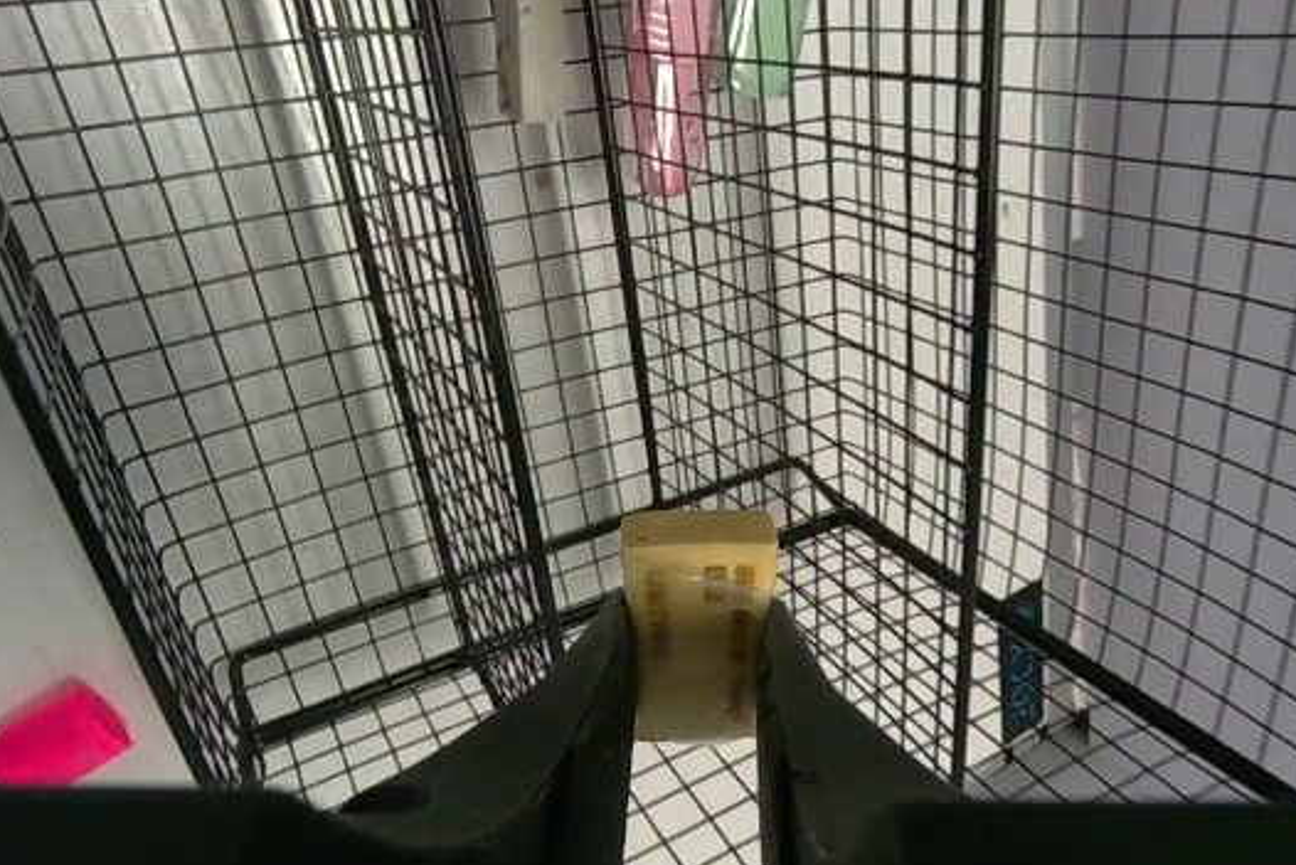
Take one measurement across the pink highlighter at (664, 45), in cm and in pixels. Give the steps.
Physical size ~ 2.3 cm
Opposite edges: (629, 45), (712, 47)
Apparent size = sqrt((712 - 629)**2 + (47 - 45)**2) = 83 px
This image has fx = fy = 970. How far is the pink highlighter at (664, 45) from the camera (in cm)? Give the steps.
Distance from the camera = focal length * physical size / apparent size = 970 * 2.3 / 83 = 26.9 cm
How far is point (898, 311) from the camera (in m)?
0.397
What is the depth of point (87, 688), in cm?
29.5
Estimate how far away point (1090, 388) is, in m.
0.483
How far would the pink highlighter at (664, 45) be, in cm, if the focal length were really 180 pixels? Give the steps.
Distance from the camera = focal length * physical size / apparent size = 180 * 2.3 / 83 = 5.0 cm
